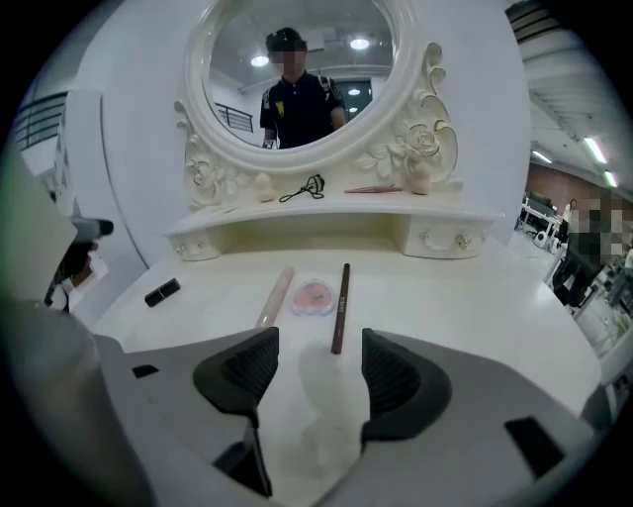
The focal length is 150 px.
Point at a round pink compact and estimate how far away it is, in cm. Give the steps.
Pixel: (314, 296)
Edges: (293, 296), (334, 298)
Apparent size = sqrt((334 - 293)**2 + (298 - 296)**2) = 41 px
True size ~ 4.9 cm
Distance from the camera = focal length * true size / apparent size = 150 * 4.9 / 41 = 17.9 cm
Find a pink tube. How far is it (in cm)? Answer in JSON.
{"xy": [274, 296], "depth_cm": 17.9}
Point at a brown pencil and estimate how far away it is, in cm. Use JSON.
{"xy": [341, 308], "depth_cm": 15.6}
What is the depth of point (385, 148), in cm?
23.6
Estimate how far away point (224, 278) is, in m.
0.237
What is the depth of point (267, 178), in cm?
27.5
